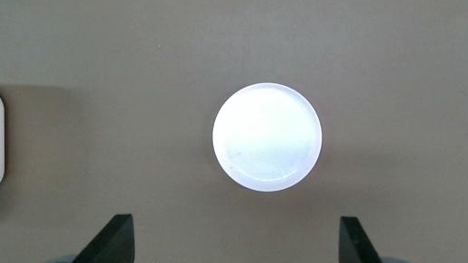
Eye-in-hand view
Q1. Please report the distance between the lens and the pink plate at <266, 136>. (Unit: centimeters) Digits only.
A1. 61.2

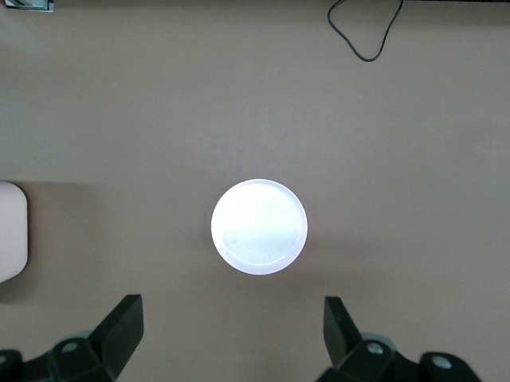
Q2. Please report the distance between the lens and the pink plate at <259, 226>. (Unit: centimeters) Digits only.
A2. 61.2

